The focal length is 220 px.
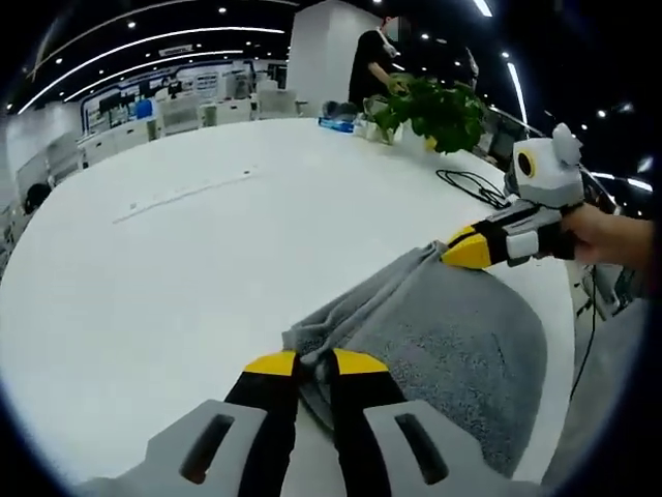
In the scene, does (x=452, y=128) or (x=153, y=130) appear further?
(x=153, y=130)

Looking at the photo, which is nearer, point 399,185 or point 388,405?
point 388,405

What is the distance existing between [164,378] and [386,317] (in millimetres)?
159

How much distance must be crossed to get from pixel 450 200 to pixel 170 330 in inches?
19.02

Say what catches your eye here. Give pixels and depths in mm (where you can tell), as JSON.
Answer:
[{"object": "grey towel", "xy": [454, 342], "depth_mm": 116}, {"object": "potted plant", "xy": [439, 105], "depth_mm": 428}, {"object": "black cable", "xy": [471, 186]}, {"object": "person", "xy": [374, 62]}]

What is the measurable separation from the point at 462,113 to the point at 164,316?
0.718 metres

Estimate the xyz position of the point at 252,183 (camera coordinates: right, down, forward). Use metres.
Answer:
(-0.109, -0.105, 0.314)

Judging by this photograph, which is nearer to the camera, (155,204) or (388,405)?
(388,405)

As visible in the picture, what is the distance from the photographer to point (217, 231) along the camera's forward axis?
22.1 cm

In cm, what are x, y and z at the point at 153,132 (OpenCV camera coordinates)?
(-183.0, -129.0, 154.9)

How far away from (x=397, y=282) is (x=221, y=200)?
242 millimetres

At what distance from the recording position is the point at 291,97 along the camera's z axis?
2.222 meters

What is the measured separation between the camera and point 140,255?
176 mm

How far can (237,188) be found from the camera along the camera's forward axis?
0.297 meters

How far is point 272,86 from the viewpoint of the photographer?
7.906 ft

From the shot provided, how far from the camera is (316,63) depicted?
7.457ft

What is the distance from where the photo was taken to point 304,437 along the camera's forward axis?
94 mm

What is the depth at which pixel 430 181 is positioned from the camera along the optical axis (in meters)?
0.447
